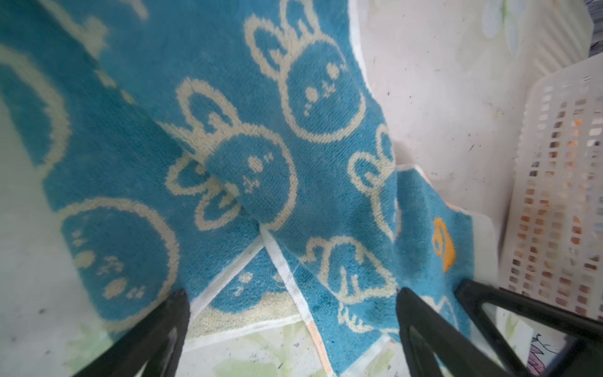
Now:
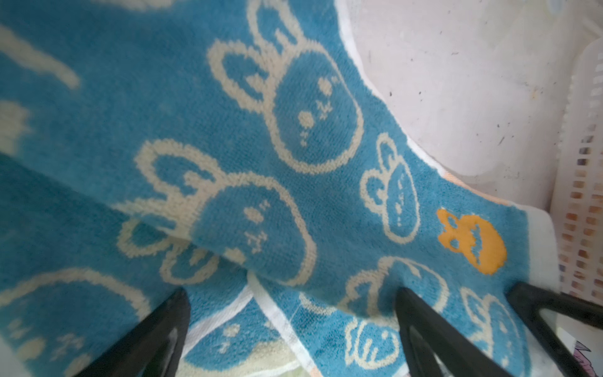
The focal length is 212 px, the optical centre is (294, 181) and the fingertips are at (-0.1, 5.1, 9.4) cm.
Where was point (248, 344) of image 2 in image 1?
[258, 291]
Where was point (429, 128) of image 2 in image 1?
[415, 127]
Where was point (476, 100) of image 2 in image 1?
[452, 111]
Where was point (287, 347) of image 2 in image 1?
[290, 299]
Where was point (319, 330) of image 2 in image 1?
[317, 286]
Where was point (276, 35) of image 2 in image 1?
[298, 23]
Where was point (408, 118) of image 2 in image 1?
[400, 116]
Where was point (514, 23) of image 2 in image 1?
[482, 54]
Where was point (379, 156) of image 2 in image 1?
[378, 143]
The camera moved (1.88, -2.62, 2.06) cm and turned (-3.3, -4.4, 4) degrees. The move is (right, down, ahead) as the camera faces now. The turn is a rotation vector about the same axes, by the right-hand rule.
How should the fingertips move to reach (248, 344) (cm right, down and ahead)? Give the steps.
Same point in image 1: (258, 291)
Lens distortion: small
With the camera's turn undone = (258, 291) rotated by (3.3, 4.4, -4) degrees = (282, 277)
Parallax in y = 277 - 344 = -67 px
Pixels from centre = 277 - 181 = 96 px
Depth = (focal length * move down - pixels from centre * move ahead) / parallax = (212 * (-2.62) - 96 * 2.06) / (-67) = (-555.44 - 197.76) / (-67) = -753.2 / (-67) = 11.2 cm
Right of the camera ~ -2.4 cm
Down from the camera ~ 8.1 cm
Offset = (right, down, depth) - fingertips = (-2.4, 8.1, 11.2) - (-0.1, 5.1, 9.4) = (-2.3, 3.0, 1.8) cm
Between the fingers? no
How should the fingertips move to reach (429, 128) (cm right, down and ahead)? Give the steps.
Same point in image 1: (415, 127)
Lens distortion: small
With the camera's turn undone = (415, 127) rotated by (3.3, 4.4, -4) degrees = (435, 101)
Parallax in y = 101 - 128 = -27 px
Pixels from centre = 101 - 181 = -80 px
Depth = (focal length * move down - pixels from centre * move ahead) / parallax = (212 * (-2.62) - (-80) * 2.06) / (-27) = (-555.44 - (-164.8)) / (-27) = -390.64 / (-27) = 14.5 cm
Right of the camera ~ 9.3 cm
Down from the camera ~ -3.4 cm
Offset = (right, down, depth) - fingertips = (9.3, -3.4, 14.5) - (-0.1, 5.1, 9.4) = (9.4, -8.5, 5.1) cm
Between the fingers? no
